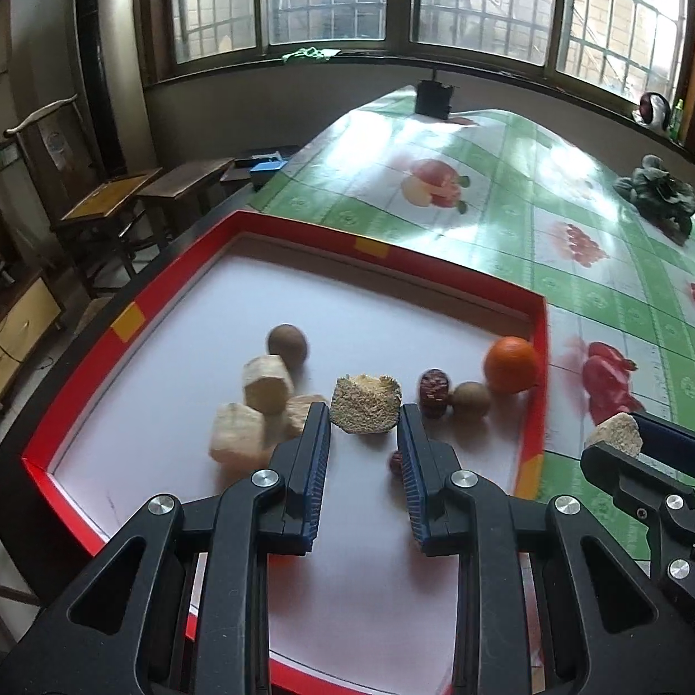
deeper object, the red-rimmed white tray vs the green fruit-print cloth = the green fruit-print cloth
camera proximity the black box vs the grainy tan chunk = the grainy tan chunk
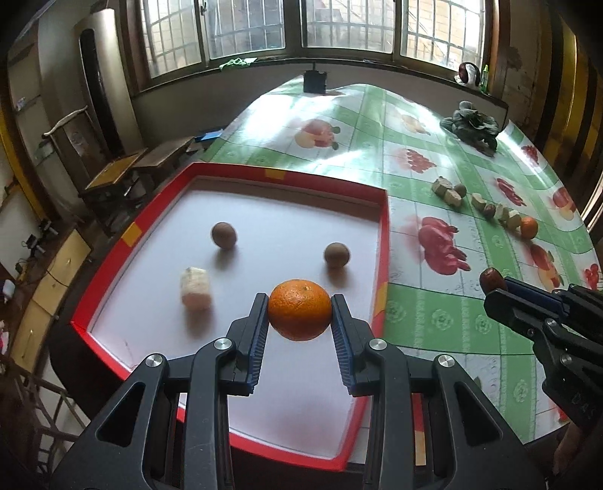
deeper object, the red tray vs the mandarin = the red tray
